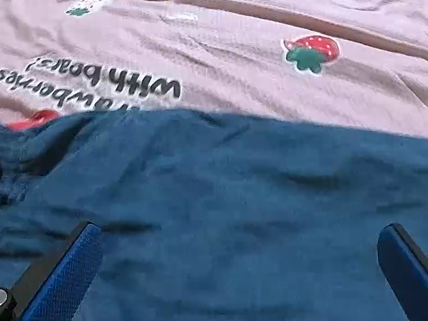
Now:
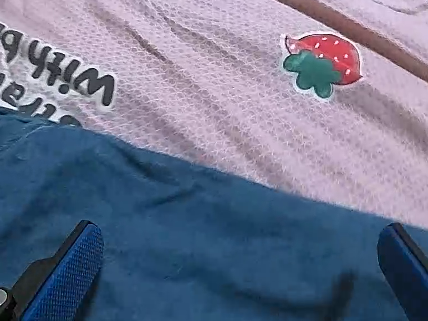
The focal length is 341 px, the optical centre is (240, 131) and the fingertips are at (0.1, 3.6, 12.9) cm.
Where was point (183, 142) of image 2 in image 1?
[232, 109]
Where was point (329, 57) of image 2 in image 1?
[315, 48]
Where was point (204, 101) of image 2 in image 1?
[240, 85]
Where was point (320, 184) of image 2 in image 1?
[325, 119]
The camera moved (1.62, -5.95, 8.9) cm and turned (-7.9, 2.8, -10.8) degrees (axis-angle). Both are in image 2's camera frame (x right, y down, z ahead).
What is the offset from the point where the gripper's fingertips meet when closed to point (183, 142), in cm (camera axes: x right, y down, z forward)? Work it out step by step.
Same point in image 1: (232, 109)
Lens distortion: small
With the camera's turn undone = (232, 109) rotated by (7.9, -2.8, 10.8) degrees = (224, 59)
Parallax in y = 59 − 142 = -83 px
Pixels from centre = 59 − 131 = -72 px
Depth = (focal length × move down − pixels from centre × move ahead) ÷ parallax = (341 × (-5.95) − (-72) × 8.9) ÷ (-83) = (-2028.95 − (-640.8)) ÷ (-83) = -1388.15 ÷ (-83) = 16.7 cm
Right of the camera = (x − centre x) × depth ÷ focal length = (183 − 240) × 16.7 ÷ 341 = -2.8 cm
Down from the camera = (y − centre y) × depth ÷ focal length = (142 − 131) × 16.7 ÷ 341 = 0.5 cm
From the fingertips = (right, down, depth) − fingertips = (-2.8, 0.5, 16.7) − (0.1, 3.6, 12.9) = (-2.9, -3.1, 3.8) cm
Between the fingers? no
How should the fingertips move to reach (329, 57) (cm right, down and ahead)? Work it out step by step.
Same point in image 1: (315, 48)
Lens distortion: small
With the camera's turn undone = (315, 48) rotated by (7.9, -2.8, 10.8) degrees = (320, 12)
Parallax in y = 12 − 57 = -45 px
Pixels from centre = 12 − 131 = -119 px
Depth = (focal length × move down − pixels from centre × move ahead) ÷ parallax = (341 × (-5.95) − (-119) × 8.9) ÷ (-45) = (-2028.95 − (-1059.1)) ÷ (-45) = -969.85 ÷ (-45) = 21.6 cm
Right of the camera ≈ 5.8 cm
Down from the camera ≈ -4.9 cm
From the fingertips = (right, down, depth) − fingertips = (5.8, -4.9, 21.6) − (0.1, 3.6, 12.9) = (5.7, -8.5, 8.7) cm
Between the fingers? no
